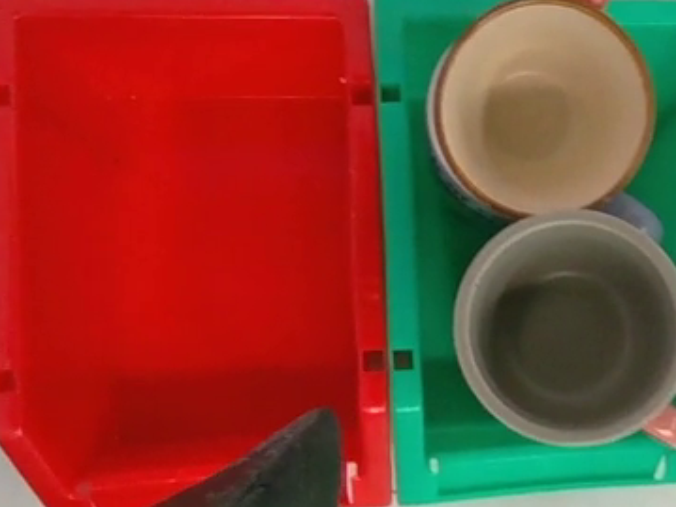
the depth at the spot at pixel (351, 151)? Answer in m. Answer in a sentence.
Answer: Relative to the camera, the spot at pixel (351, 151) sits at a depth of 0.28 m.
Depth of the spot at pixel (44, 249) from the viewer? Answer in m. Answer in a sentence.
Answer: The spot at pixel (44, 249) has a depth from the camera of 0.30 m.
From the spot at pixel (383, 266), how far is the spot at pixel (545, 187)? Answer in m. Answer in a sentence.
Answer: distance from the spot at pixel (383, 266) to the spot at pixel (545, 187) is roughly 0.06 m
